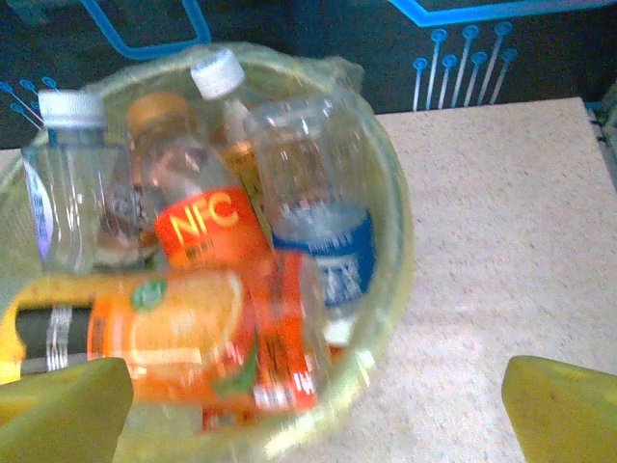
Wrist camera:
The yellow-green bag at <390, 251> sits 18 centimetres from the camera.
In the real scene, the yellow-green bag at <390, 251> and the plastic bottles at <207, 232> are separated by 10 centimetres, point to point.
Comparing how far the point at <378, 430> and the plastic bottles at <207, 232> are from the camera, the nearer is the plastic bottles at <207, 232>.
